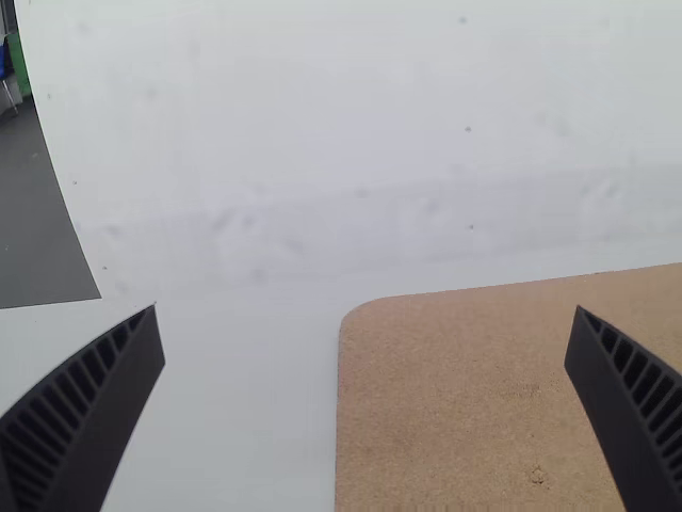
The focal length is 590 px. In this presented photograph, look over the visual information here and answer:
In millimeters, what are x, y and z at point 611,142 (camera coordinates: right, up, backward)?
(337, 172, -736)

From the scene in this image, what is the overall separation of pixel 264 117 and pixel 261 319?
33.6cm

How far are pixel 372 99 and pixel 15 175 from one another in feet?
10.338

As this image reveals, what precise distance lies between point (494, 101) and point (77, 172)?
58.5cm

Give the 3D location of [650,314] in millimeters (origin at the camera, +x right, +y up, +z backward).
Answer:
(224, -38, -416)

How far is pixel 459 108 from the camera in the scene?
0.710 meters

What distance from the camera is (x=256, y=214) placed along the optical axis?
0.797 meters

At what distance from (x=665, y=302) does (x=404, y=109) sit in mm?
414

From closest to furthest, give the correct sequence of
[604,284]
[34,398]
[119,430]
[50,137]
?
[34,398] → [119,430] → [604,284] → [50,137]

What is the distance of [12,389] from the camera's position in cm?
42.0

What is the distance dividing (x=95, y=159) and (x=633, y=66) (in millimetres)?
749

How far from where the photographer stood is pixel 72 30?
2.024ft

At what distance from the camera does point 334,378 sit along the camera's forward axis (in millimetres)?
409

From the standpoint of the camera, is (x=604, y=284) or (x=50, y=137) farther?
(x=50, y=137)

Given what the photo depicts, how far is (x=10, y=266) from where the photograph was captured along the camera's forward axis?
2.061 metres

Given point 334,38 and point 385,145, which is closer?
point 334,38

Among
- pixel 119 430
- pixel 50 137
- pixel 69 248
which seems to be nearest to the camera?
pixel 119 430

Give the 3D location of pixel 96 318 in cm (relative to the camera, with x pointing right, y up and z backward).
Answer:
(-25.4, -4.9, -49.6)

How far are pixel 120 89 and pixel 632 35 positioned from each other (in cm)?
67.3

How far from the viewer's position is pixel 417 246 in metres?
0.833

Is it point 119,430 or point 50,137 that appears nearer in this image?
point 119,430

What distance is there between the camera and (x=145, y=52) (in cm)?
64.8

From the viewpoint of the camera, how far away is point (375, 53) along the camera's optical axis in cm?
66.6
